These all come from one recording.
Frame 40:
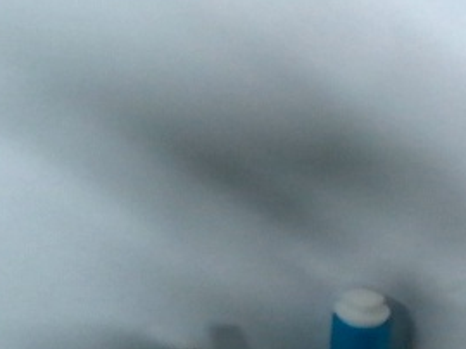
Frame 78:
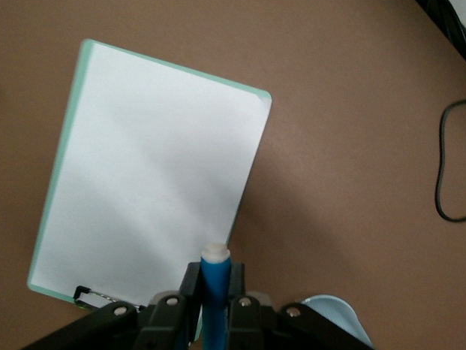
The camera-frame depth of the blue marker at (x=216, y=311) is 15.3 centimeters.
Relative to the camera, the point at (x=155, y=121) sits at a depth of 32.9 centimeters.
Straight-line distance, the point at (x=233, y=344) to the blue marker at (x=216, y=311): 7.0 centimeters.
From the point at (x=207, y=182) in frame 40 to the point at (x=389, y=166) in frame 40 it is 4.9 centimeters.
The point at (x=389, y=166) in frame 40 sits 17.6 centimeters from the camera.
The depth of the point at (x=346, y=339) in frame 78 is 9.5 centimeters.
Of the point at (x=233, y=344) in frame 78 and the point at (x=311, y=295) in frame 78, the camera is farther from the point at (x=311, y=295) in frame 78.
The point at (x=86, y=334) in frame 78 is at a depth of 9.8 centimeters.
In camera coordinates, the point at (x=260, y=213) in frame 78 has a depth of 33.1 centimeters.
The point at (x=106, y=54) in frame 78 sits 32.6 centimeters from the camera.
